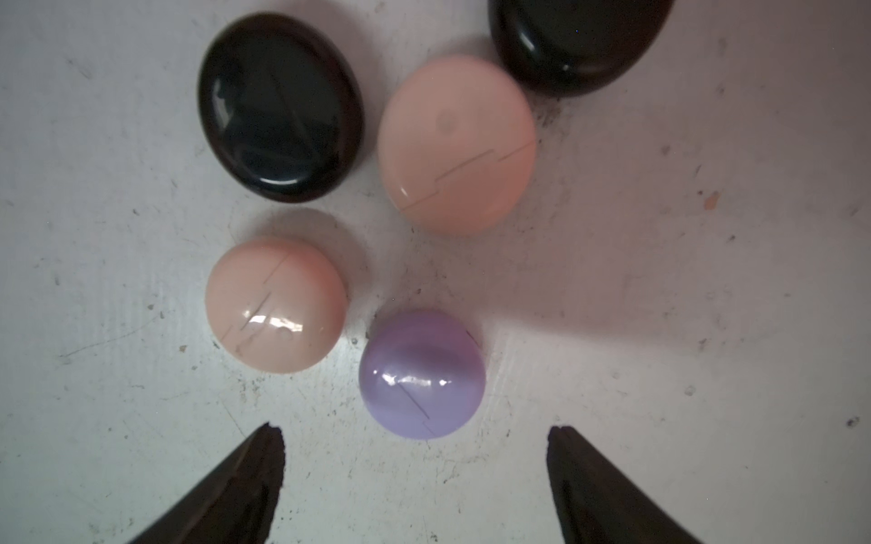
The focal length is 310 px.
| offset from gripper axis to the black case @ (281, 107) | 4 cm to the left / 9 cm up |
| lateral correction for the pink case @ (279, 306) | left |
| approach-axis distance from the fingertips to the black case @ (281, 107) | 4 cm |
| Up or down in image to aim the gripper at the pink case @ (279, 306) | up |
